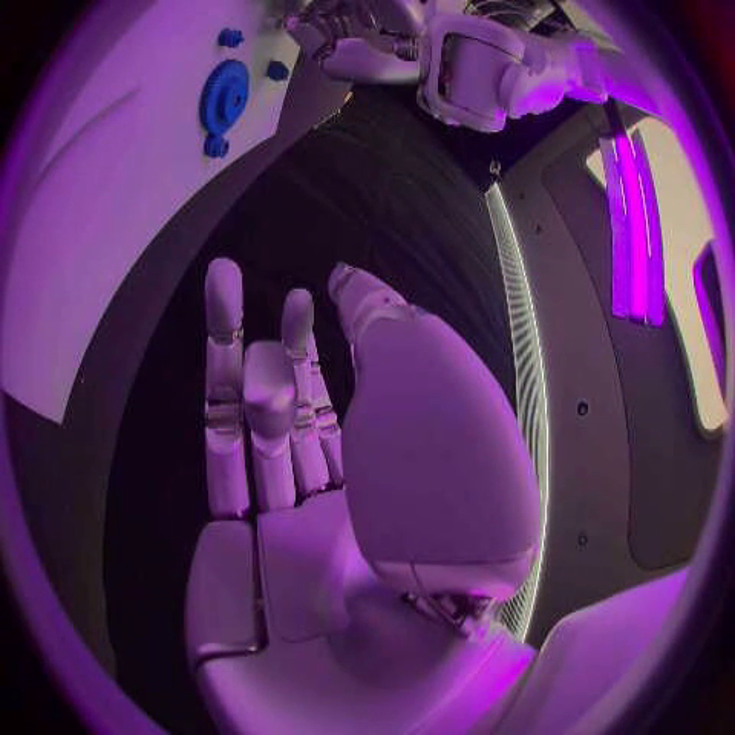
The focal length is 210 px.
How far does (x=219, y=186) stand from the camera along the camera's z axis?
0.189 m

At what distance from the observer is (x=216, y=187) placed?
0.605 feet

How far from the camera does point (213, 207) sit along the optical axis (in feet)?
0.660

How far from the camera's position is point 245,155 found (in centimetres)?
20.6

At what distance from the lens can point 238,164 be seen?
201mm
